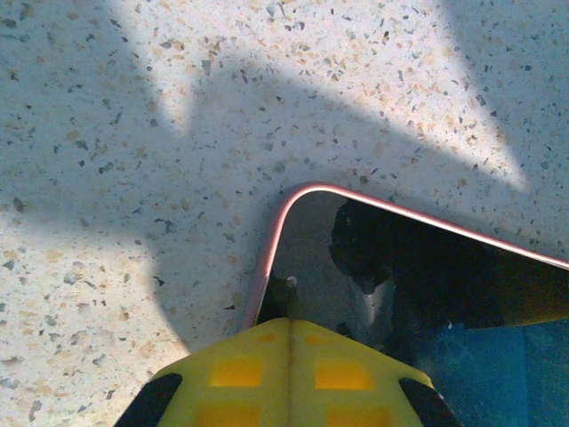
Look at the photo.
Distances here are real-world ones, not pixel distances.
The estimated distance from the point at x=260, y=194 to the point at x=59, y=290 is 59 mm.
The point at x=532, y=375 is farther from the camera than the point at x=59, y=290 by 43 mm.
The point at x=260, y=194 is at a depth of 104 mm.
In this photo, of the point at x=53, y=356 and the point at x=535, y=266, the more distant one is the point at x=535, y=266.
A string stretched from the point at x=416, y=253 to the point at x=53, y=356 would measure 108 mm.
The 3D distance between the point at x=535, y=266 and the point at x=190, y=306 comes to 123 mm.
Relative to the camera, the point at x=190, y=306 sits at a depth of 98 mm.
Along the camera's viewing axis, the point at x=416, y=253 is 113 mm out.
